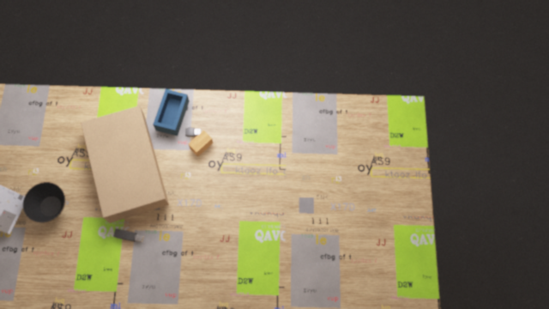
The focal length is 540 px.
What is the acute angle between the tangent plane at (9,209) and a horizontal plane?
58°.
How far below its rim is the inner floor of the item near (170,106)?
1.1 inches.
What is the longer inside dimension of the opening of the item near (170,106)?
2.7 inches.
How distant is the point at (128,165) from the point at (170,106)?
6.4 inches.
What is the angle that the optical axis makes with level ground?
71°.
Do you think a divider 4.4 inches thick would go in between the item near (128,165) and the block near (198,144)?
No.
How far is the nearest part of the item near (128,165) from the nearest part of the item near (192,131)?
2.7 inches.
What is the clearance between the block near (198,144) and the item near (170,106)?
1.5 inches.
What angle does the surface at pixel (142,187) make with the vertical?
90°.
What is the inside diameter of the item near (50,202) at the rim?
3.0 inches.
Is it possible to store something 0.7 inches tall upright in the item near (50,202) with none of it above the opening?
Yes.
